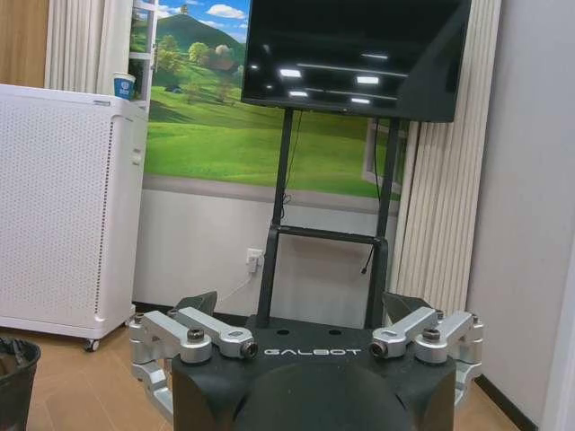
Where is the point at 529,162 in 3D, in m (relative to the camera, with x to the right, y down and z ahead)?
(0.981, -0.227, 1.384)

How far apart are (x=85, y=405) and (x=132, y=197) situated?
841 millimetres

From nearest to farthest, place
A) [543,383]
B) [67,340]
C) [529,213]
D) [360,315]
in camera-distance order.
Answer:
[543,383] → [529,213] → [67,340] → [360,315]

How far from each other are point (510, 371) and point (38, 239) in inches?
77.86

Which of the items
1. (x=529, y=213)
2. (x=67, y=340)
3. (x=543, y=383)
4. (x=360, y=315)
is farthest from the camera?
(x=360, y=315)

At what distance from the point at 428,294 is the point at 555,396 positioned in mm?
631

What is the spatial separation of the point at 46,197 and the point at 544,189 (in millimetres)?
1943

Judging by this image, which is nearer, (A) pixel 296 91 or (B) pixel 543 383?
(B) pixel 543 383

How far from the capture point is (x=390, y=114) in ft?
5.139

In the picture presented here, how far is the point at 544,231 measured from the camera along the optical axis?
1.262m

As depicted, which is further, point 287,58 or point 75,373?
point 287,58

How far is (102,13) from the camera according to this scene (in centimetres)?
172.5

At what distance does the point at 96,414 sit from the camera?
1.095m

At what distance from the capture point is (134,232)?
1.656 m

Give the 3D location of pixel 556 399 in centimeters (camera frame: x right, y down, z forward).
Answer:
(88.2, 58.2, 112.7)

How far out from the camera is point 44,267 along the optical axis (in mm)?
1447

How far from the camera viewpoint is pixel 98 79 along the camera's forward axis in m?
1.737

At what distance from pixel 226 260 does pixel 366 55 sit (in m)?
1.225

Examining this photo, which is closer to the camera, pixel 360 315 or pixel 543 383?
pixel 543 383

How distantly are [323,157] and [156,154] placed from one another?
2.933ft

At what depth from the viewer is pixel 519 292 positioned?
1.357 metres

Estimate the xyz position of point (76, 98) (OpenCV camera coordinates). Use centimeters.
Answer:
(-82.0, -48.1, 138.2)

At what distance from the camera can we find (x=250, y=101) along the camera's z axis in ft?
5.284
